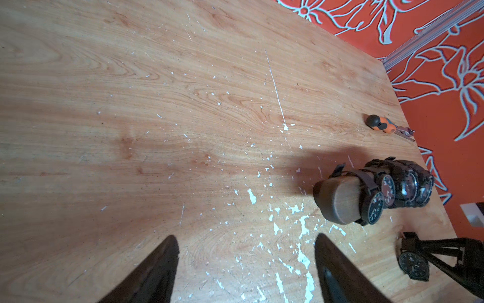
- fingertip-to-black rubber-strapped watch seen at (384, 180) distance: 230 millimetres
